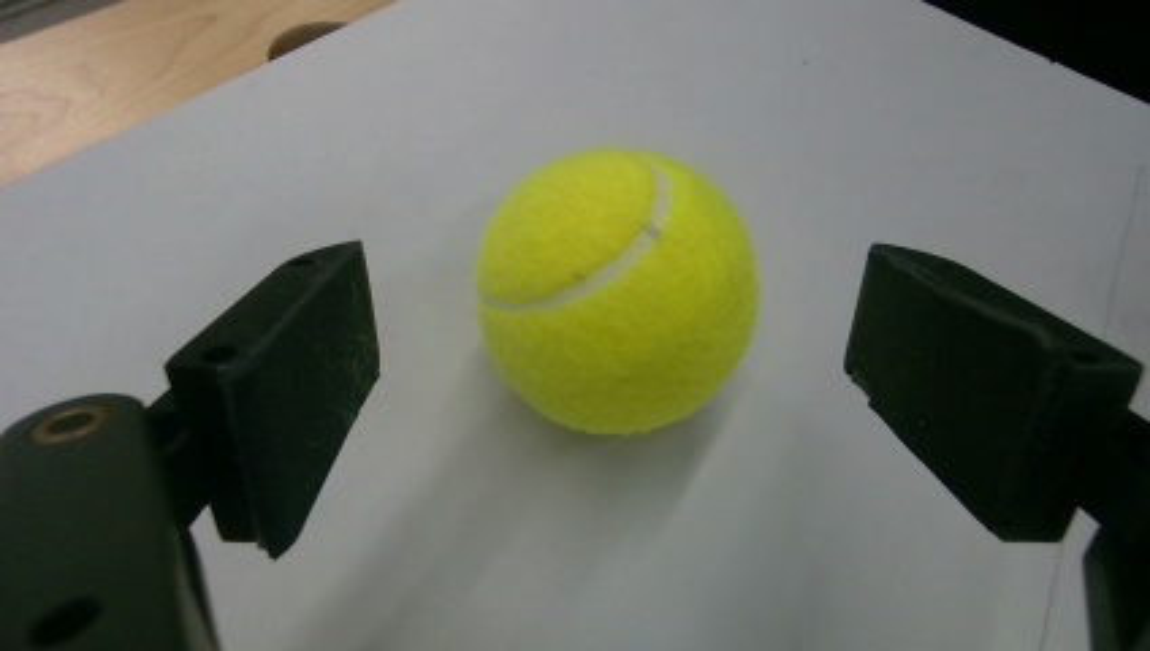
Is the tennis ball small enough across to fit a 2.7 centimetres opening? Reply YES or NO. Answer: NO
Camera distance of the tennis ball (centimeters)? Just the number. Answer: 11.1
